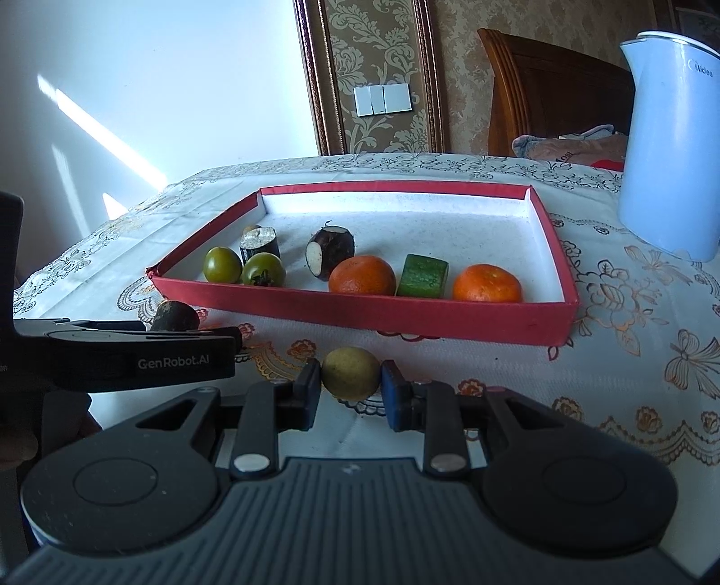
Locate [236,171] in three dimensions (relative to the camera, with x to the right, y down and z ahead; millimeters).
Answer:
(-257, -260, 707)

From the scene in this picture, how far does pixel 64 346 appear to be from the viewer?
3.44 inches

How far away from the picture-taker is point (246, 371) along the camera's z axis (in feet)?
0.64

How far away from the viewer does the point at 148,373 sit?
0.392 ft

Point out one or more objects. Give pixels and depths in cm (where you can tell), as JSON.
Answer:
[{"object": "pale blue kettle", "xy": [666, 149]}, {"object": "small yellow-green fruit", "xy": [350, 372], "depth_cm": 13.4}]

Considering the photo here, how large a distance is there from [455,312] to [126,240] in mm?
507

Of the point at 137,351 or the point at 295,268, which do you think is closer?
the point at 137,351

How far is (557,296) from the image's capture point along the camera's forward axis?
0.19 metres

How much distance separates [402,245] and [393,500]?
0.26m

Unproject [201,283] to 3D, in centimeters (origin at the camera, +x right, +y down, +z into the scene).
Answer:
(-10.9, -0.1, 23.1)

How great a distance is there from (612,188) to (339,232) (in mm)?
429

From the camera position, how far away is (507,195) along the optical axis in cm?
30.3

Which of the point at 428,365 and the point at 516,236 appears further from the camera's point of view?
the point at 516,236

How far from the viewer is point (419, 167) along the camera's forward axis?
1.649 ft

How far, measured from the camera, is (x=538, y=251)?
0.825 feet

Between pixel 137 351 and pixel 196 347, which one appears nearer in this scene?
pixel 137 351

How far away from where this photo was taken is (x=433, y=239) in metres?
0.29

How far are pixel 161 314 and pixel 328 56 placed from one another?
2.852 feet
